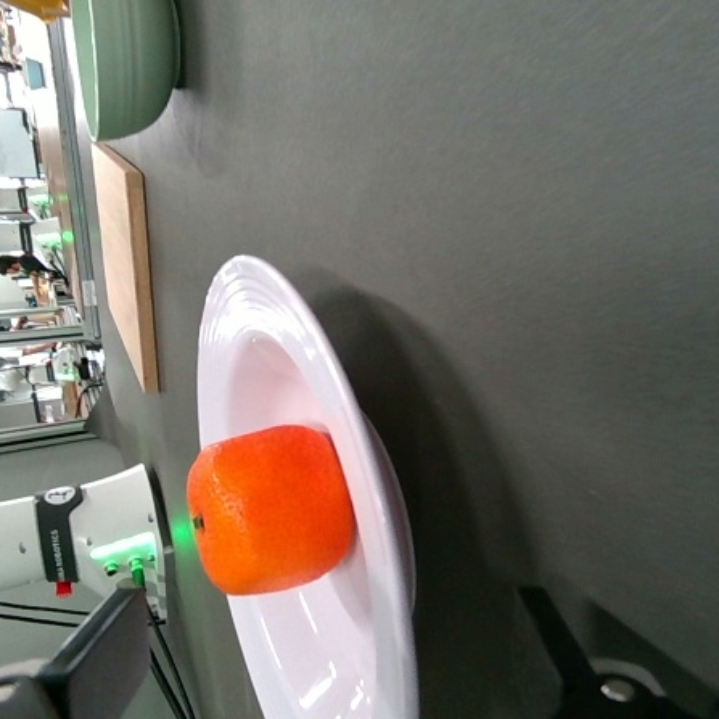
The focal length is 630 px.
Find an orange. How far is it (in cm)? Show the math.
Pixel: (271, 509)
Endpoints: (252, 433), (290, 588)
Apparent size = sqrt((290 - 252)^2 + (588 - 433)^2) = 160 px
Actual size: about 6.0 cm
Depth = focal length * actual size / apparent size = 630 * 6.0 / 160 = 23.6 cm
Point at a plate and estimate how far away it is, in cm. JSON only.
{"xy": [322, 402], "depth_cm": 17.1}
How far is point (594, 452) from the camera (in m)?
0.131
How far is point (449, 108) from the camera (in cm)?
16.1
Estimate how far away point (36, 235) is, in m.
2.356
